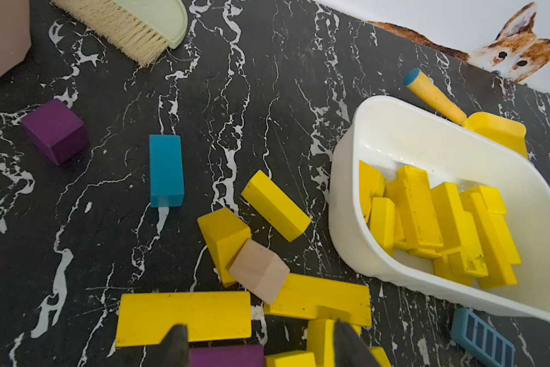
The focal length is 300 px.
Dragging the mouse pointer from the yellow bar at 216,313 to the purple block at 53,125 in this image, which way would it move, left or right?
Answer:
left
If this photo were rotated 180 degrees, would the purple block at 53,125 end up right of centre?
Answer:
yes
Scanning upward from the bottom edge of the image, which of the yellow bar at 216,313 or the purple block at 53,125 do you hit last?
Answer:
the purple block
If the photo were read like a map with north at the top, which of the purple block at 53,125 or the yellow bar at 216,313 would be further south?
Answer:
the yellow bar
